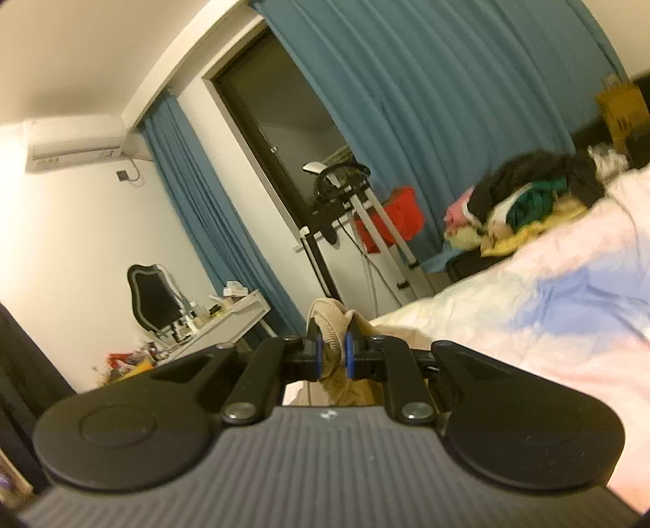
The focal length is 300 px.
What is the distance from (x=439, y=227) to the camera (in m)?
1.531

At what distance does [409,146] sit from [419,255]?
57.5cm

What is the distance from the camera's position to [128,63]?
141.4cm

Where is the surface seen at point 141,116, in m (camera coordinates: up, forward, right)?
(1.059, 1.794, -1.443)

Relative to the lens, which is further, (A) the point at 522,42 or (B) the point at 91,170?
(B) the point at 91,170

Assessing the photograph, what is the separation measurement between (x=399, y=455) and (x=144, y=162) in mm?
2531

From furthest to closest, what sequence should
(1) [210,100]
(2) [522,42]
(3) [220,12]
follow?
(1) [210,100], (3) [220,12], (2) [522,42]

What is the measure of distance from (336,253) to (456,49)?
1.387 metres

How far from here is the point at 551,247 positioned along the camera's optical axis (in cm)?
45.7

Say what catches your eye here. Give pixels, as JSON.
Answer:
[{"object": "garment", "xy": [329, 325]}]

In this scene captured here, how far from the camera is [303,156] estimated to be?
189.7 centimetres

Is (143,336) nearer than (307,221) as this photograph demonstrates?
Yes

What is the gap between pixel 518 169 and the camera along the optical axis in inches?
38.33

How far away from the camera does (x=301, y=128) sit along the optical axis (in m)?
1.827

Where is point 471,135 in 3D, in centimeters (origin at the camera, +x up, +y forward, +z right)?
(61.9, 134.5, 72.0)

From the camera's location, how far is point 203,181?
194.1 centimetres

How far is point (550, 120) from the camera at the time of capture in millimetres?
1158

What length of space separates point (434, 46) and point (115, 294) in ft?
7.365
